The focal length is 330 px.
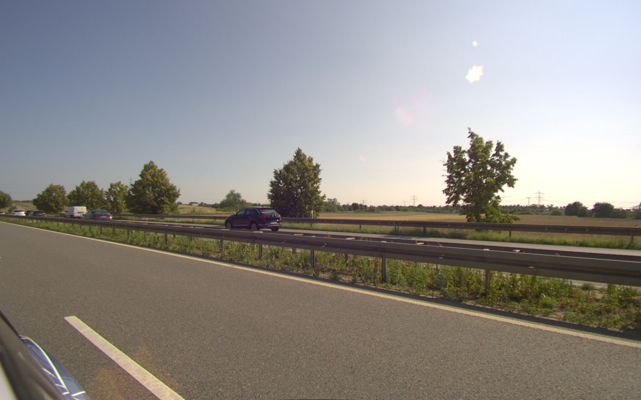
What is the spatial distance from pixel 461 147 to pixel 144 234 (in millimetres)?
17754

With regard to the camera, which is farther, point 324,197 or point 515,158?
point 324,197

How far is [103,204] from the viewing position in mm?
58548

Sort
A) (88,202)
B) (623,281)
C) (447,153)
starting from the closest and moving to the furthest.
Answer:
(623,281) → (447,153) → (88,202)

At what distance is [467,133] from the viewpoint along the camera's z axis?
66.3ft

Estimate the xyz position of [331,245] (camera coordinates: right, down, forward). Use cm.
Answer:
(36, 101, 739)

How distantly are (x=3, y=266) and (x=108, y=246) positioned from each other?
13.7 feet

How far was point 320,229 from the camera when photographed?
21.7m

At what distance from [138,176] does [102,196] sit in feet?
95.7

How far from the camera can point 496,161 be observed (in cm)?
1931

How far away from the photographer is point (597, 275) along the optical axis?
174 inches

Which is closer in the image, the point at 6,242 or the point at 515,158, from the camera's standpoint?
the point at 6,242

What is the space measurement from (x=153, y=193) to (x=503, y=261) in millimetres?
50806

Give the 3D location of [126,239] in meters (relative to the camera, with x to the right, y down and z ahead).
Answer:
(-9.26, 1.92, 16.27)

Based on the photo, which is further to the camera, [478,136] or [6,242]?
[478,136]

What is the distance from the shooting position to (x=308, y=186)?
28142mm

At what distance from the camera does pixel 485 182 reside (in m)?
19.6

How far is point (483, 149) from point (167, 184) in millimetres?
43985

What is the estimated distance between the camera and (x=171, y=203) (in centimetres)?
4966

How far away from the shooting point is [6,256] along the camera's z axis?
10.4 meters

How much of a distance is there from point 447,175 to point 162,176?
133ft

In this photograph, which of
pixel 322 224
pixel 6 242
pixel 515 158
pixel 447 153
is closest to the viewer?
pixel 6 242

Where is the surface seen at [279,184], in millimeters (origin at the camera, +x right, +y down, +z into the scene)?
(-3238, -1274, 29852)
